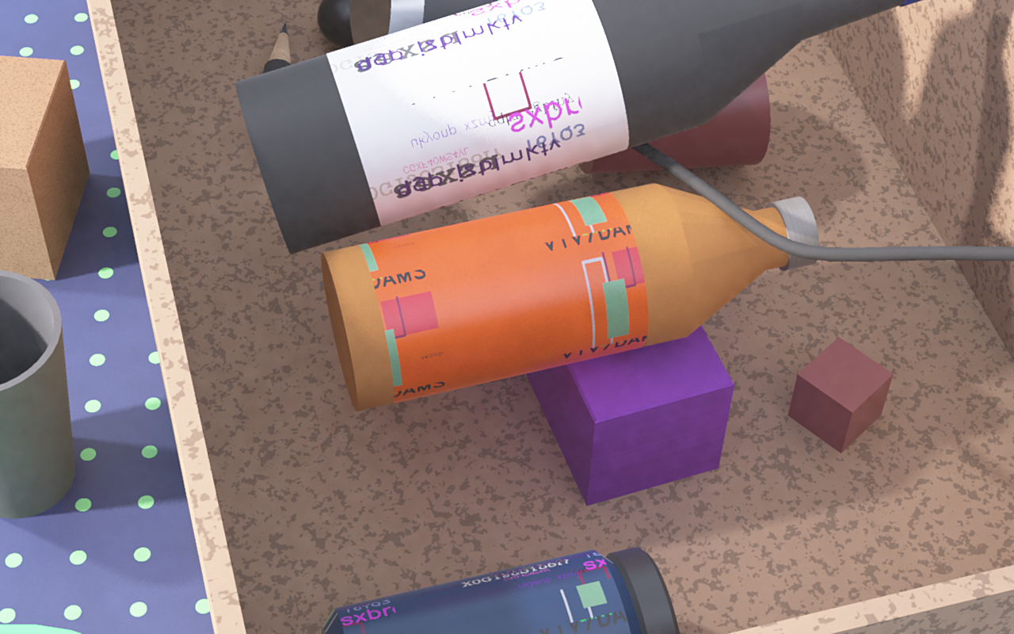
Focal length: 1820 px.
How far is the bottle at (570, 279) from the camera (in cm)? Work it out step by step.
True size ≈ 6.5 cm
Opposite edges: (554, 203), (588, 358)
Apparent size = √((588 - 554)² + (358 - 203)²) = 159 px
Depth = focal length × true size / apparent size = 1820 × 6.5 / 159 = 74.4 cm
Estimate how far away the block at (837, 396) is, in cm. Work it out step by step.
True size ≈ 4.3 cm
Opposite edges: (812, 432), (866, 356)
Apparent size = √((866 - 812)² + (432 - 356)²) = 93 px
Depth = focal length × true size / apparent size = 1820 × 4.3 / 93 = 84.2 cm
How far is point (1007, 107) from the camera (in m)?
0.825
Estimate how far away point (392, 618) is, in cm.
68.9
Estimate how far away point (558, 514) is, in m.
0.804
